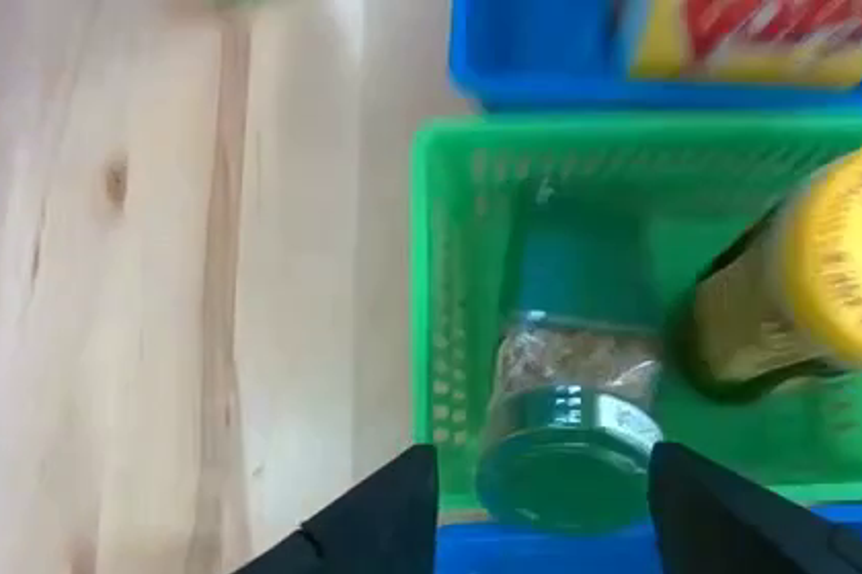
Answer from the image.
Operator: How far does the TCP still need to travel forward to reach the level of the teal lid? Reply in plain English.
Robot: Projected onto the approach axis, the distance from the fingertips to the teal lid comes to 4.0 cm.
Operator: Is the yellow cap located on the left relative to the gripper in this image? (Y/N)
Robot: N
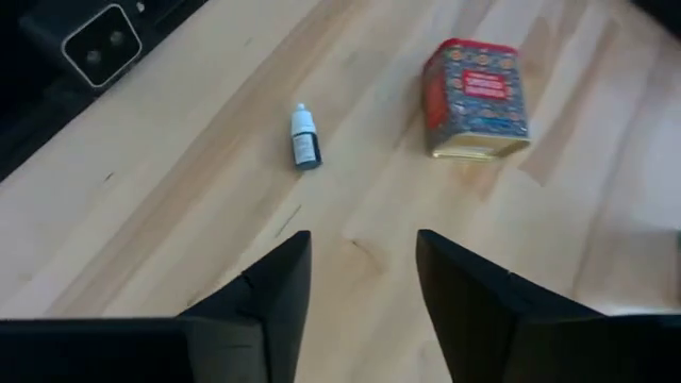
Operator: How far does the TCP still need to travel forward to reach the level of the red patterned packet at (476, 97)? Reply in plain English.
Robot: Projected onto the approach axis, the distance from the fingertips to the red patterned packet at (476, 97) comes to 16.5 cm.
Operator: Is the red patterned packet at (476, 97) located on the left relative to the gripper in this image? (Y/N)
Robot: N
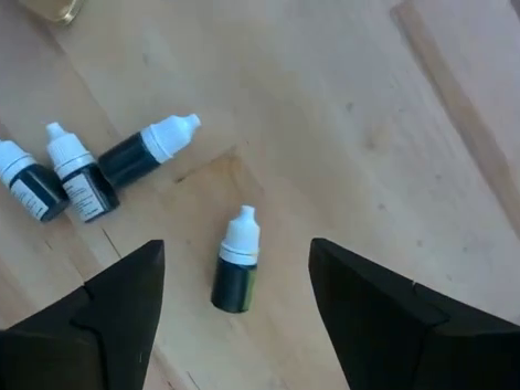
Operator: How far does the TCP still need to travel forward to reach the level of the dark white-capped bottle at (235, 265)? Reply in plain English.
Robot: Projected onto the approach axis, the distance from the fingertips to the dark white-capped bottle at (235, 265) comes to 4.5 cm.
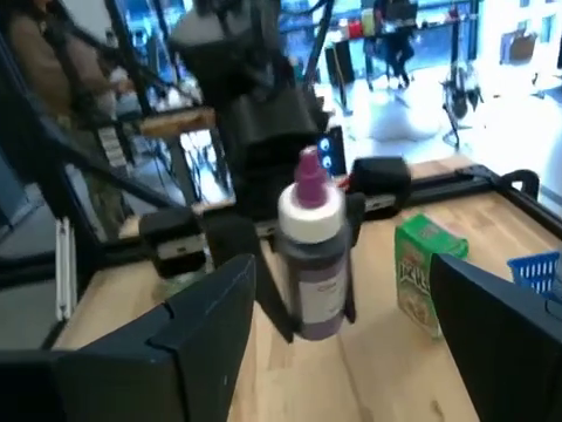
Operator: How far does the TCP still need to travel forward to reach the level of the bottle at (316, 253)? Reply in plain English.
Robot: Projected onto the approach axis, the distance from the fingertips to the bottle at (316, 253) comes to 5.4 cm.
